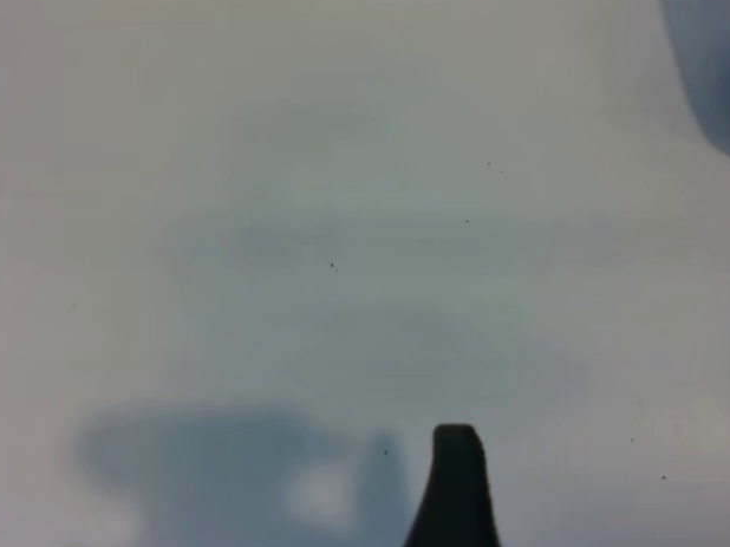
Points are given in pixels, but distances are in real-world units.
1. what is distance between the point at [241, 317] and the point at [305, 46]
Tell me briefly.
I get 193 mm.
2. camera to the point at [241, 317] distance pls
Tell me briefly.
It's roughly 297 mm from the lens.
3. What's the depth of the point at [555, 448] in this frame? Tell me briefly.
I'd estimate 265 mm.
4. depth check: the point at [486, 324] vs the point at [526, 532], which is farther
Tell me briefly.
The more distant is the point at [486, 324].
5. The point at [507, 117] from the point at [542, 444], distance? Tell me briefly.
Approximately 194 mm.
6. Between the point at [305, 46] and the point at [542, 444], what's closest to the camera? Tell me briefly.
Going with the point at [542, 444].
7. What's the z-distance of the point at [507, 117] from the camera? Tell me briefly.
Approximately 364 mm.
